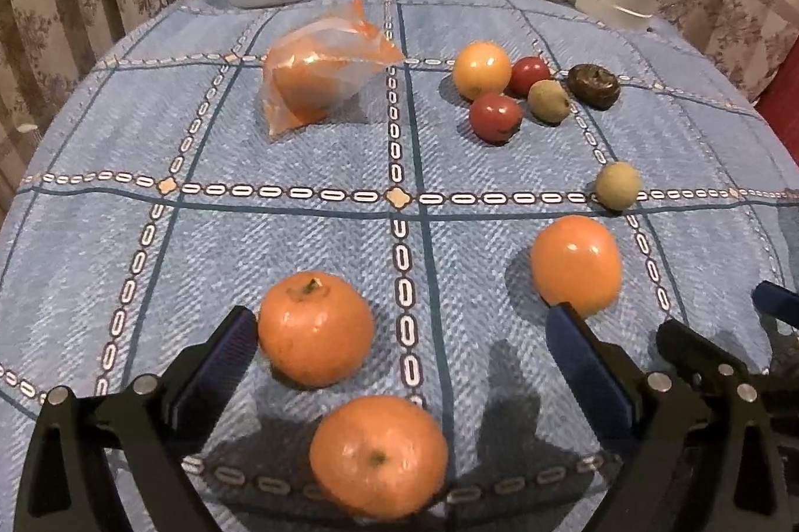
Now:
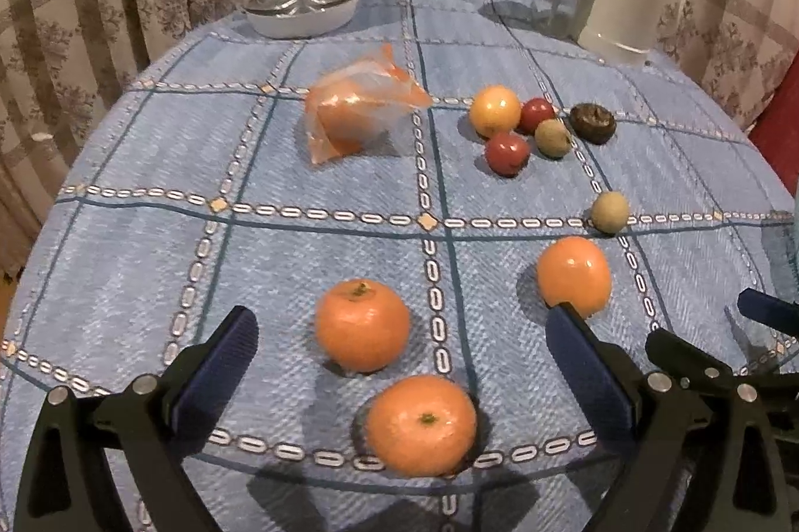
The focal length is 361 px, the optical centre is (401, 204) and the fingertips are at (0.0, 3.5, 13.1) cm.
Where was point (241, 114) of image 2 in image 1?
[200, 86]
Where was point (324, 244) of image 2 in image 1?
[276, 227]
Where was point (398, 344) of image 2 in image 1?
[355, 352]
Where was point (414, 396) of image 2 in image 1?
[368, 425]
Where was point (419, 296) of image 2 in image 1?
[385, 289]
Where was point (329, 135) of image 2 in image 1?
[287, 102]
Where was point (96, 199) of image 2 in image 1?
[50, 188]
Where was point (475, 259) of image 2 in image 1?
[455, 243]
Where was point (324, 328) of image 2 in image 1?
[268, 332]
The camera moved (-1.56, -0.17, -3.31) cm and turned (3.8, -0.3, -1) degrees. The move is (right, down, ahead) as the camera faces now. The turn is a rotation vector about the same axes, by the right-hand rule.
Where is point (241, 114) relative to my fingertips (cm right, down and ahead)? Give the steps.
Match in image 1: (200, 86)
Lens distortion: too large to triangulate
Depth ≈ 25.9 cm
Right of the camera ≈ -12.7 cm
Down from the camera ≈ -7.1 cm
From the fingertips = (right, down, depth) − fingertips = (-12.7, -7.1, 25.9) − (0.0, 3.5, 13.1) = (-12.7, -10.6, 12.8) cm
Between the fingers? no
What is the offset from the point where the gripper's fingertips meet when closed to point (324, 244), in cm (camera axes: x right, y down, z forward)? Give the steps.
Match in image 1: (276, 227)
Lens distortion: too large to triangulate
Depth ≈ 19.2 cm
Right of the camera = (x − centre x) × depth / focal length = (324 − 401) × 19.2 / 361 = -4.1 cm
Down from the camera = (y − centre y) × depth / focal length = (244 − 204) × 19.2 / 361 = 2.1 cm
From the fingertips = (right, down, depth) − fingertips = (-4.1, 2.1, 19.2) − (0.0, 3.5, 13.1) = (-4.1, -1.4, 6.1) cm
Between the fingers? no
